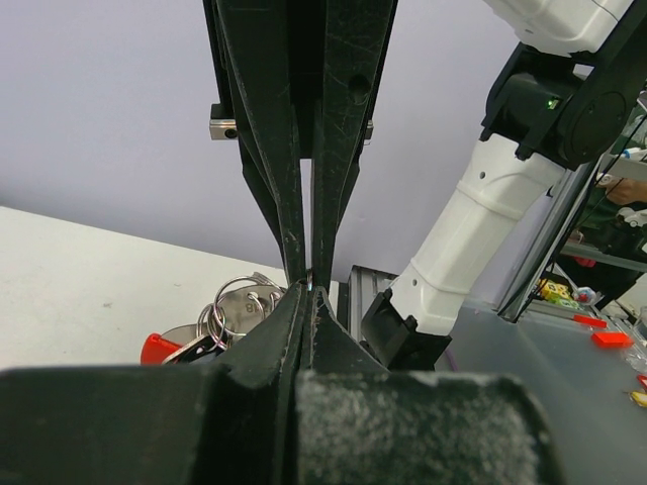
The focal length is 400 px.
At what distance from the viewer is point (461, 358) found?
1.992 feet

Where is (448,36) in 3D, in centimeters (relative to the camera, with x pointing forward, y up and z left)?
(56.8, 30.3, -18.3)

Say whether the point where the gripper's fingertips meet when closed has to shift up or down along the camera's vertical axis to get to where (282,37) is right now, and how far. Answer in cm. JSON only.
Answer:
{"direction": "up", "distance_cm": 8.5}

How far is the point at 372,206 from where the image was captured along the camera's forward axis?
70.2cm

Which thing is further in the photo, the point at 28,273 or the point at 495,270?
the point at 495,270

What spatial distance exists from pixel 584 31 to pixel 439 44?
1.095 feet

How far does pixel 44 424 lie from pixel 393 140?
0.657 metres

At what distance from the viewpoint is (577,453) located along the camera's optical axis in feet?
1.624

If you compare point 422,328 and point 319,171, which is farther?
point 422,328

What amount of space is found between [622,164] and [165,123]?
0.765m

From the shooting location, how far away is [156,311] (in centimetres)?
54.8

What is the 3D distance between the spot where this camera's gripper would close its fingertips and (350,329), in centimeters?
47.5

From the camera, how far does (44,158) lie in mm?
705

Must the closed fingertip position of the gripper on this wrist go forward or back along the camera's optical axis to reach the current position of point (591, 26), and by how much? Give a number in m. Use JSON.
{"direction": "forward", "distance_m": 0.122}

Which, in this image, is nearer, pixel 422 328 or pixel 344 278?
pixel 422 328

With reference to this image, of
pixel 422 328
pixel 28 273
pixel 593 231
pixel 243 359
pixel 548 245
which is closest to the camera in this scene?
pixel 243 359

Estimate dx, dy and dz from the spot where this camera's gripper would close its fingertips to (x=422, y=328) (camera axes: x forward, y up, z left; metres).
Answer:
(0.240, -0.063, -0.104)

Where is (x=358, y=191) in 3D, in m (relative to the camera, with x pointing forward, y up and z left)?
(0.690, 0.096, -0.064)

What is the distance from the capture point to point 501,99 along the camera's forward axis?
342 millimetres

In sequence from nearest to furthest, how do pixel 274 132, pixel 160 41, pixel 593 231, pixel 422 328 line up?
pixel 274 132, pixel 422 328, pixel 160 41, pixel 593 231

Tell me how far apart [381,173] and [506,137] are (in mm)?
337

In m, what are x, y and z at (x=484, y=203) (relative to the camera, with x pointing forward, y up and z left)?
(0.348, 0.038, -0.143)

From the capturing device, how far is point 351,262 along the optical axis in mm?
758

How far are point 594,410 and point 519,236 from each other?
0.938 ft

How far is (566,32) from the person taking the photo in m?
0.275

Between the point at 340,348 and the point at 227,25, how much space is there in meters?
0.106

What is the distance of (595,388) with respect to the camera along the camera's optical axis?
612 millimetres
